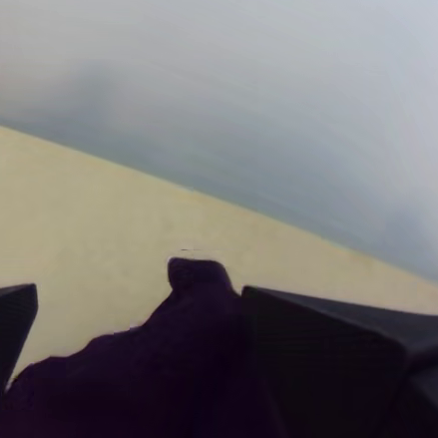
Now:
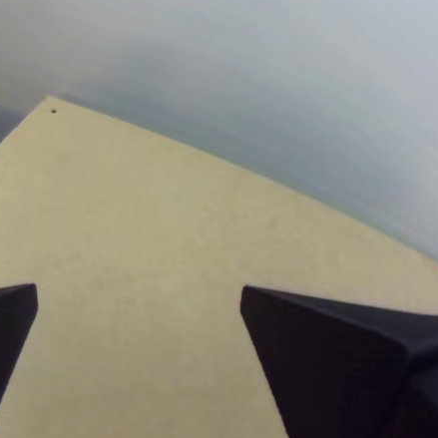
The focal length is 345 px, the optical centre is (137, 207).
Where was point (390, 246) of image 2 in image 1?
[315, 243]
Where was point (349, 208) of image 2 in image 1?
[272, 206]
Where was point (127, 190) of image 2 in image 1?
[10, 199]
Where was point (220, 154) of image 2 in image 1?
[128, 159]
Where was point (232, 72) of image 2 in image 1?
[133, 73]
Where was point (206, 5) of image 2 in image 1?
[102, 6]
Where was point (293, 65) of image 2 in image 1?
[196, 60]
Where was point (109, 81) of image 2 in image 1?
[12, 92]
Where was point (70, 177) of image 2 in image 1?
out of view
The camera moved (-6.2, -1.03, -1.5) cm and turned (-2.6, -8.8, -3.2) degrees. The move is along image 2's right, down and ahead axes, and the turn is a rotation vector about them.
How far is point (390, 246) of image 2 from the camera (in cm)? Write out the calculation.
Match in image 1: (315, 243)
Lens distortion: too large to triangulate
Depth ≈ 37.1 cm
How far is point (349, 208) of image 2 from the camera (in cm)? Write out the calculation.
Match in image 1: (272, 206)
Lens distortion: too large to triangulate
Depth ≈ 51.2 cm
